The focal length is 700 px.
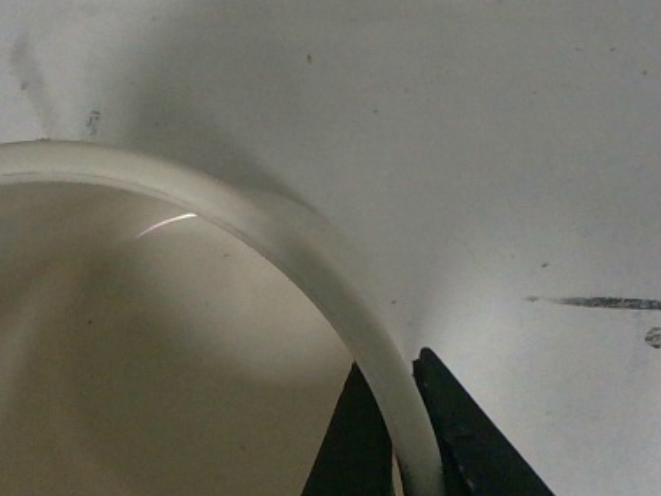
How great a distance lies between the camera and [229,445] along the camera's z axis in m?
0.15

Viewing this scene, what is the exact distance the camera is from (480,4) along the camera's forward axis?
156 mm

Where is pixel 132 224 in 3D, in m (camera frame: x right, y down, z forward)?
(-0.042, -0.005, 0.149)

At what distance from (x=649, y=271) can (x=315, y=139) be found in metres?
0.08

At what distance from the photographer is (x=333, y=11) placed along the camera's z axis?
0.16m

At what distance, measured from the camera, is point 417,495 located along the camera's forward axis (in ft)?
0.27

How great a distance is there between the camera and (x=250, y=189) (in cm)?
16.4

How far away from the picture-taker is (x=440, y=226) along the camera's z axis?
0.530 ft

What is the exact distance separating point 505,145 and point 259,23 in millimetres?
63

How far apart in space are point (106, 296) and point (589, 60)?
11.9 centimetres

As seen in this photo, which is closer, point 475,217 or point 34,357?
point 34,357

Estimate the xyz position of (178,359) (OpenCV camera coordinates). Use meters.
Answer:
(-0.033, 0.024, 0.154)

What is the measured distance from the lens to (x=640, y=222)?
15.8 cm

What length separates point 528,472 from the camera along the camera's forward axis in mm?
73

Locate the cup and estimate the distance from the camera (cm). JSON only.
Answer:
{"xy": [65, 375], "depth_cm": 14.7}

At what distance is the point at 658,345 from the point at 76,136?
0.473 ft

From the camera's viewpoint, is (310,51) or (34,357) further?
(310,51)

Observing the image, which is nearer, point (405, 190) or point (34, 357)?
point (34, 357)
